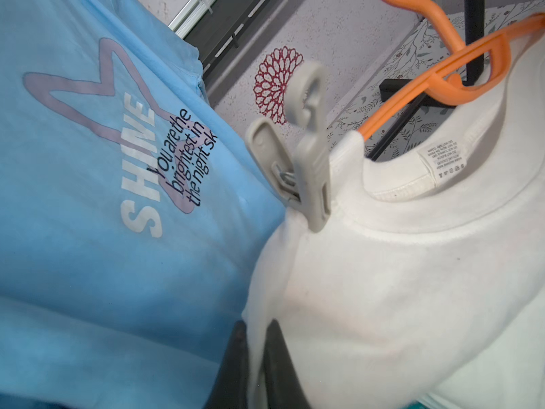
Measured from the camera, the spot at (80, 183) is 12.6 centimeters away.
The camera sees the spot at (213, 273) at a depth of 18.2 centimeters.
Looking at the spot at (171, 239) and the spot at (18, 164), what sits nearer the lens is the spot at (18, 164).
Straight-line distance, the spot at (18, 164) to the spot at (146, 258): 7.5 centimeters.
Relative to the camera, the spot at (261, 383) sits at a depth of 7.0 centimeters.
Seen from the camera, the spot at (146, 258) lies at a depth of 13.9 centimeters.
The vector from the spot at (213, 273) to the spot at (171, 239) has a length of 4.3 centimeters.
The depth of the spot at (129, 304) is 12.3 centimeters.
